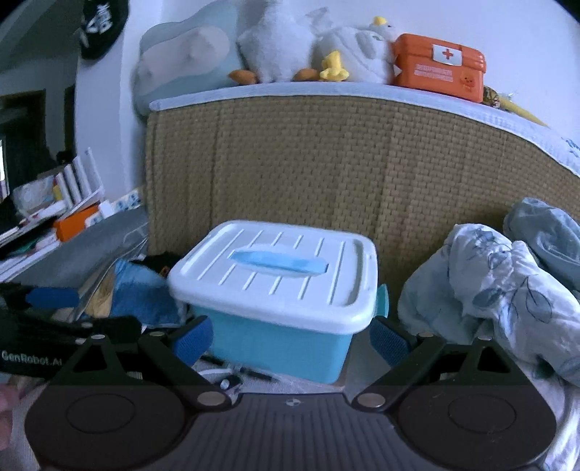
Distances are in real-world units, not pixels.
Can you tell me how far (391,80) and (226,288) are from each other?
502 mm

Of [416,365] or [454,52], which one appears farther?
[454,52]

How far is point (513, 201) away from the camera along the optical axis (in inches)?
15.77

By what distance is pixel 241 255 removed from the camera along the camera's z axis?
370 mm

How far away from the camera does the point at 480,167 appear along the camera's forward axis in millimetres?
399

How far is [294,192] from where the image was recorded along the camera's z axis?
501mm

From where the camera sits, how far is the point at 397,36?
399 millimetres

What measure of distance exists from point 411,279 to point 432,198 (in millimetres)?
163

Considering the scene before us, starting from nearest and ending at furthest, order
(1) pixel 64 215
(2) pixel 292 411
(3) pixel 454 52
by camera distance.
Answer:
(2) pixel 292 411 → (3) pixel 454 52 → (1) pixel 64 215

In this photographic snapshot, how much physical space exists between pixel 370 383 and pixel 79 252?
558mm

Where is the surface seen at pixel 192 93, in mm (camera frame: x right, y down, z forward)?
(-224, -374, 503)

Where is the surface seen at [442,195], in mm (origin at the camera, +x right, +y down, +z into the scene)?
(281, -115, 437)

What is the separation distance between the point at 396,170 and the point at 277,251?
265 mm

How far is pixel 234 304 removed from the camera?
291mm

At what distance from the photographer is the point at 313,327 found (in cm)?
27.5

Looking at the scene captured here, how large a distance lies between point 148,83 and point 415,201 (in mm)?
671

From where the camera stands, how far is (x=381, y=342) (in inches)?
4.39

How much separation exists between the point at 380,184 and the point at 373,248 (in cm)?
15.1

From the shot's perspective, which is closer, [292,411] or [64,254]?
[292,411]

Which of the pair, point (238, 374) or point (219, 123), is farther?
point (219, 123)

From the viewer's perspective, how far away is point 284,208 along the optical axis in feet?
1.695

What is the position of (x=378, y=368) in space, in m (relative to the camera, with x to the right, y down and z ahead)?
(0.139, 0.176, 0.385)

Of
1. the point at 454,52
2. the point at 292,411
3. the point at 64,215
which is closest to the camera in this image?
the point at 292,411
